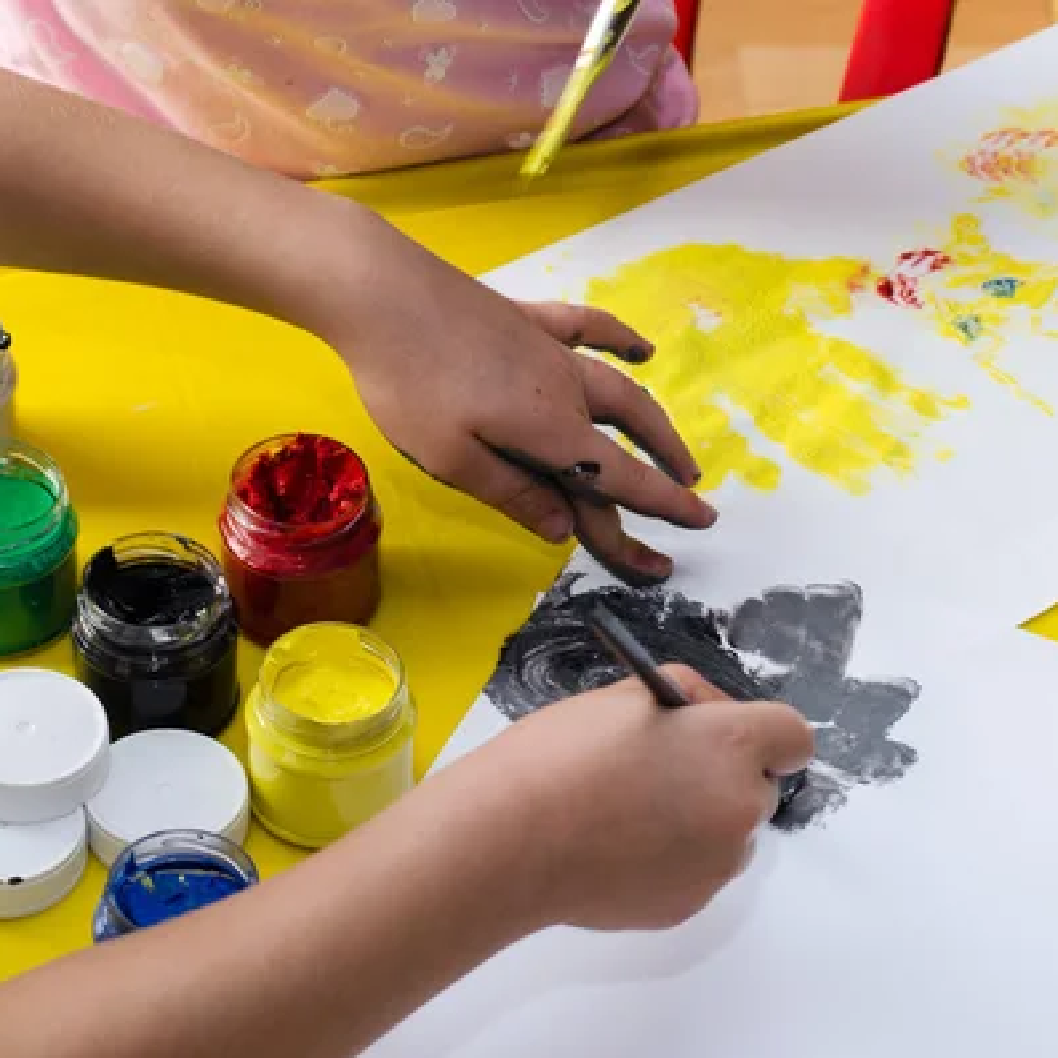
the jar of yellow paint located at [329, 734] span across: 44 millimeters
the paintbrush located at [664, 683] est. width: 6 millimeters
the jar of black paint located at [158, 635] grasp width: 43 millimeters
gripper opening for the jar of red paint located at [299, 536]: 43 millimeters
